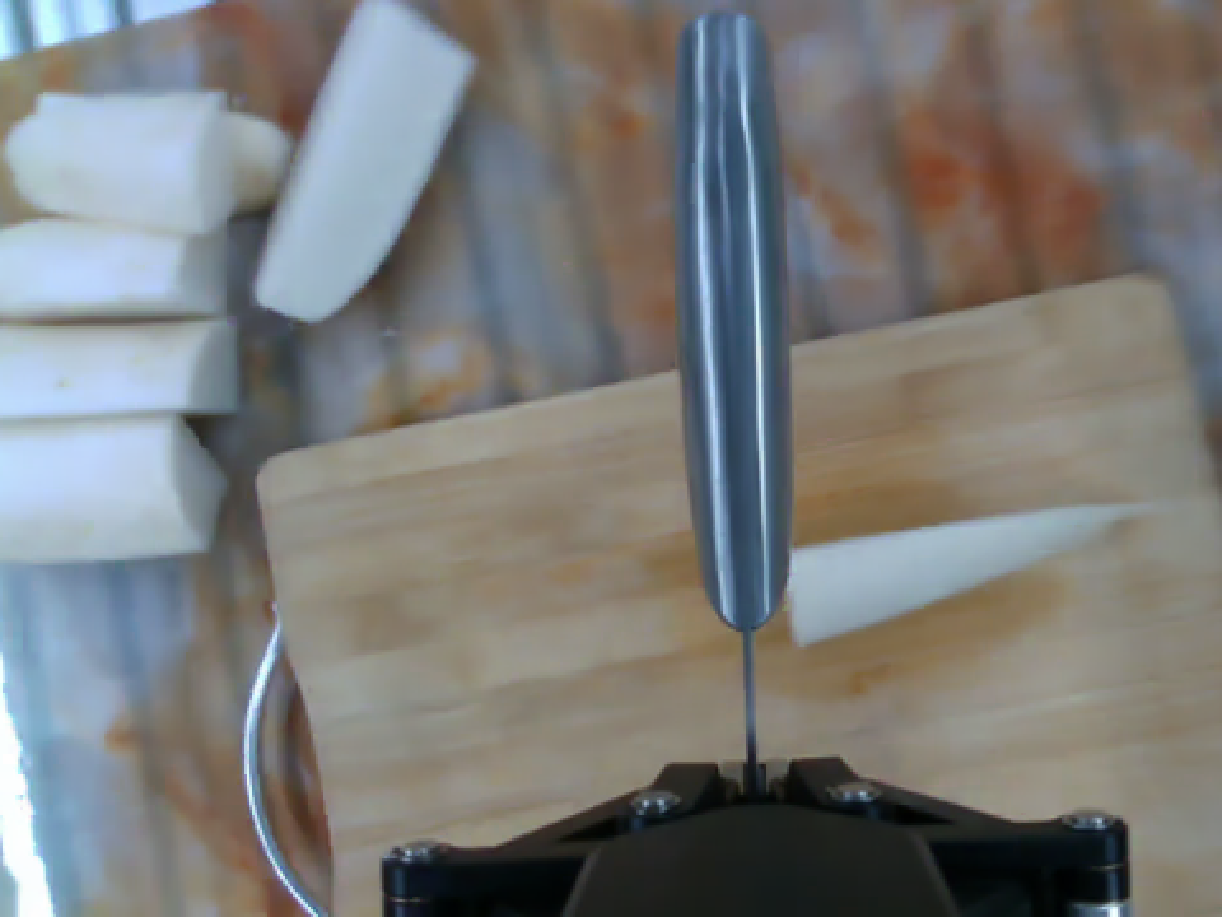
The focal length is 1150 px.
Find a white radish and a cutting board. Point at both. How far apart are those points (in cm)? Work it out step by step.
White radish: at (395, 80), depth ≈ 40.8 cm
Cutting board: at (515, 650), depth ≈ 41.2 cm
Gap across the image ≈ 20.6 cm
Depth gap = 41.2 − 40.8 = 0.4 cm
Distance = √(gap across the image² + depth gap²) = √(20.6² + 0.4²) = 20.6 cm
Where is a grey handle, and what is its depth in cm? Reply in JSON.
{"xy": [731, 194], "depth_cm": 15.8}
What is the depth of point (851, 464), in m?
0.410
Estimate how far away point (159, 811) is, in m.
0.432
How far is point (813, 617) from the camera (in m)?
0.386
